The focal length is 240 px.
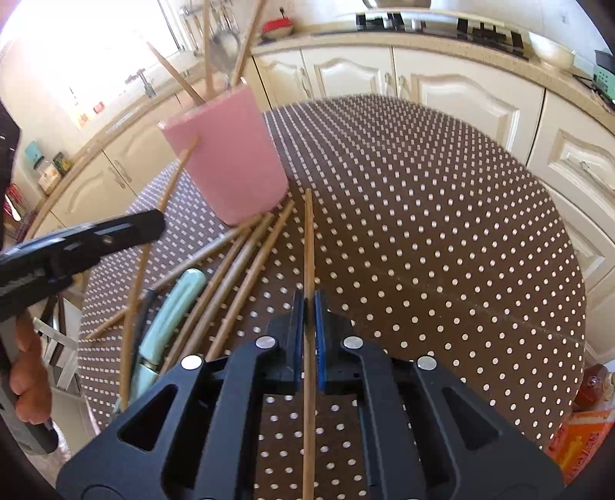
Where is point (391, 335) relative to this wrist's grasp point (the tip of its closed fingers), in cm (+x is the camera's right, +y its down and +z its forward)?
(4.8, 2.1, 0.0)

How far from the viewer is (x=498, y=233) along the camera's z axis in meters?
0.15

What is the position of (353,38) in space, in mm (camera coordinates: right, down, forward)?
(132, -604, 512)

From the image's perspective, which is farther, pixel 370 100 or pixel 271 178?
pixel 370 100

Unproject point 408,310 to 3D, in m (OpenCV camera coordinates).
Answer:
(0.062, 0.045, 0.136)

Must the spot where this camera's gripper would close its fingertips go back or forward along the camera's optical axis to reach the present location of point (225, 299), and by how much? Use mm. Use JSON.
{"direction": "forward", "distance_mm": 44}

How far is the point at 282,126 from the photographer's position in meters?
0.33

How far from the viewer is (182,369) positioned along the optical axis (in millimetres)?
62

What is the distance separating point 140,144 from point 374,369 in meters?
1.23

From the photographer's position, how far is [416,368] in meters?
0.06

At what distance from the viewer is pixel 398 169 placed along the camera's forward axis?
213mm

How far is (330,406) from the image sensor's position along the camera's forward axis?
0.11m

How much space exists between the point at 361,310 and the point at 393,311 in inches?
0.81

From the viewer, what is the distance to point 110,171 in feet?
2.61

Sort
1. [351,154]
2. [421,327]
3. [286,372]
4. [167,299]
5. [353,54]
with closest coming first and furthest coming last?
[286,372], [421,327], [167,299], [351,154], [353,54]

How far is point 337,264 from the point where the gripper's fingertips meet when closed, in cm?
4.9

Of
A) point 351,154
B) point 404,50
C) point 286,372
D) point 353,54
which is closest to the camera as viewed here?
point 286,372

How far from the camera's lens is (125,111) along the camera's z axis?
1011 millimetres

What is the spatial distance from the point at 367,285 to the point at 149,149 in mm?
1181

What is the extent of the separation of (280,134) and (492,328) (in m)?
0.33

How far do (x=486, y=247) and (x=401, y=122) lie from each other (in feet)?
0.66

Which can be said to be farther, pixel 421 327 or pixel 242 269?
pixel 242 269

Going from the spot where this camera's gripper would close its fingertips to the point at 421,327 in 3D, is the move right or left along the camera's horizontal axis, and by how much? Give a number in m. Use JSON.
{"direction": "right", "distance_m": 0.068}

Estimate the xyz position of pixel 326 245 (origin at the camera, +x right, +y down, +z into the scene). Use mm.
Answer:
(13, 4, 182)

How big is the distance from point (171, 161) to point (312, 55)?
0.82m

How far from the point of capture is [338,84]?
726mm
